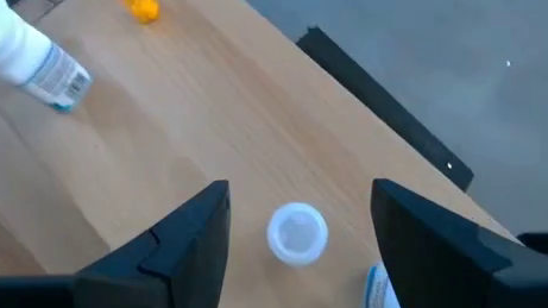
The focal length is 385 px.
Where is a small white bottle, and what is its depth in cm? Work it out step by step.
Location: (297, 235)
Endpoints: (296, 202), (296, 265)
Size in pixels = 265 - 202 = 63 px
Physical size ≈ 3.2 cm
Distance from the camera = focal length × physical size / size in pixels = 385 × 3.2 / 63 = 19.6 cm
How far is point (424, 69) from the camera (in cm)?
134.1
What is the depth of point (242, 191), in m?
0.259
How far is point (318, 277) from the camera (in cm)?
24.4
